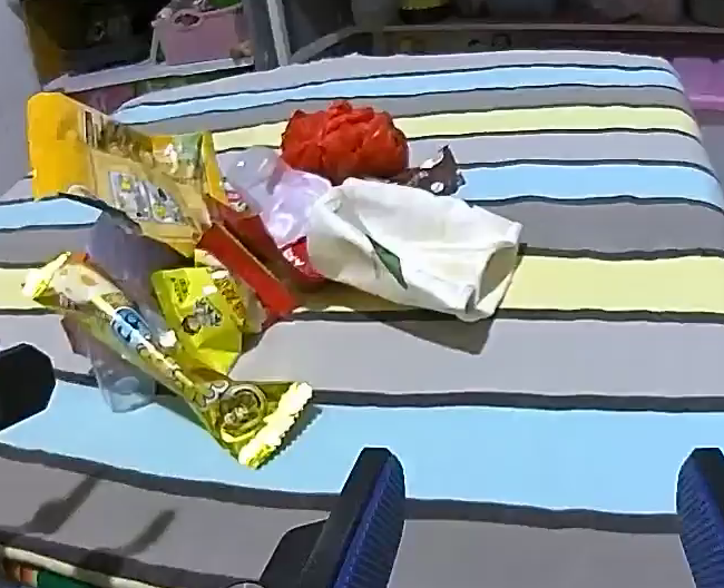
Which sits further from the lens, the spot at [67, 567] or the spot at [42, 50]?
the spot at [42, 50]

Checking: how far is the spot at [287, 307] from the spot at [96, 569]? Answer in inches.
6.0 in

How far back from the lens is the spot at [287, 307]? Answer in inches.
12.6 in

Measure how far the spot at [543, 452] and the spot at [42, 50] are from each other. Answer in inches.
66.4 in

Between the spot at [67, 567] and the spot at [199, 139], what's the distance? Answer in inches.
10.0 in

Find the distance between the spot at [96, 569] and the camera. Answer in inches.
8.0 in

